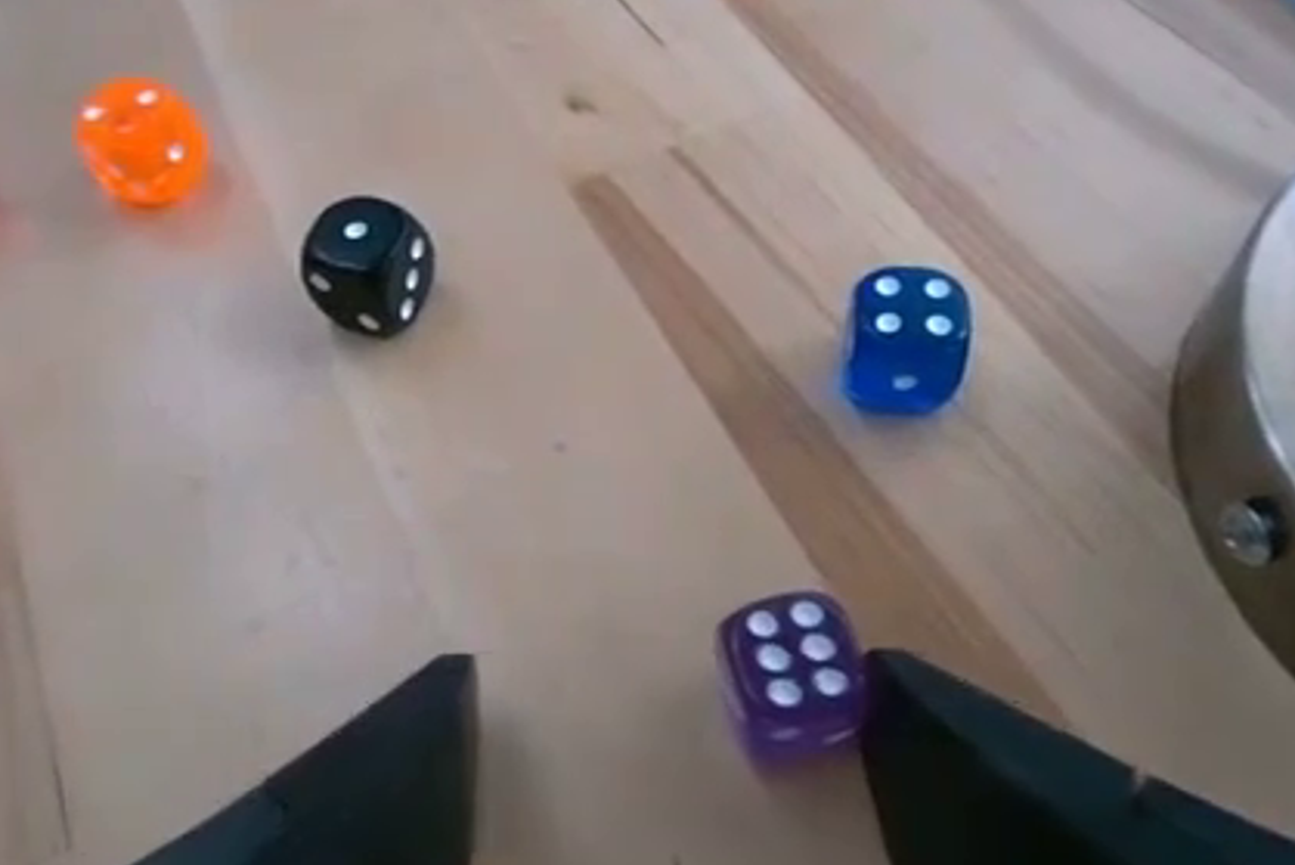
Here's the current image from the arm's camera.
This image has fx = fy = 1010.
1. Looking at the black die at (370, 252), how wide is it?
0.018 m
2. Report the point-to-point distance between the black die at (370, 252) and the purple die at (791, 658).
0.076 m
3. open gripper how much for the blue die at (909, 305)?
0.014 m
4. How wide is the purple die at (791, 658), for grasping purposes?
0.014 m
